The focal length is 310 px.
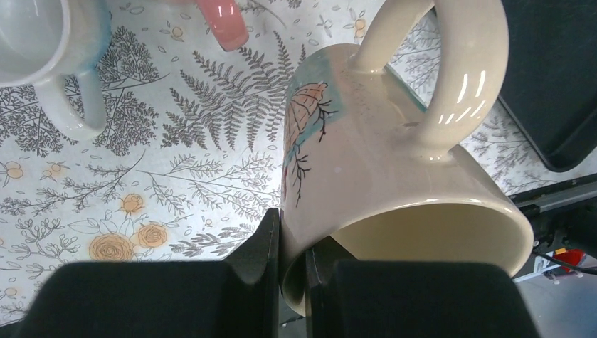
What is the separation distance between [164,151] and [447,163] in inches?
10.00

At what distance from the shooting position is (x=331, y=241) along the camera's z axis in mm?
97

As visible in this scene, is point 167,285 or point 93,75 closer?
point 167,285

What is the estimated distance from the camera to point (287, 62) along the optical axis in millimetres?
282

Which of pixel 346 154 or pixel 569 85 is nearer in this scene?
pixel 346 154

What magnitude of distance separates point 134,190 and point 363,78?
247 millimetres

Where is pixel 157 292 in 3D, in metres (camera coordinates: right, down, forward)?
(-0.015, 0.013, 0.031)

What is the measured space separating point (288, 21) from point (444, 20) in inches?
8.74

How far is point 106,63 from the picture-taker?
9.77 inches

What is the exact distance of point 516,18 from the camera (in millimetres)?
323

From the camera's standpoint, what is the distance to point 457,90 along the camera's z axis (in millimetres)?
75

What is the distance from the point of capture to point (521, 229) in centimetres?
9.8

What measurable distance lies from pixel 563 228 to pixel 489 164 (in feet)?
0.603

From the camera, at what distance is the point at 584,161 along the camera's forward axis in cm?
42.3

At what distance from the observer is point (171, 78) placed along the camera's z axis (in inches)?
10.36

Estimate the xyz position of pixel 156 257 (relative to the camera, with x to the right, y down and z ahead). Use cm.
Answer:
(-14.7, 9.2, 31.5)

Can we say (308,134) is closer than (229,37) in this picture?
Yes

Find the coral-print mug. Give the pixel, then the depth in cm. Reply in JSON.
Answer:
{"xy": [367, 161], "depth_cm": 9.5}
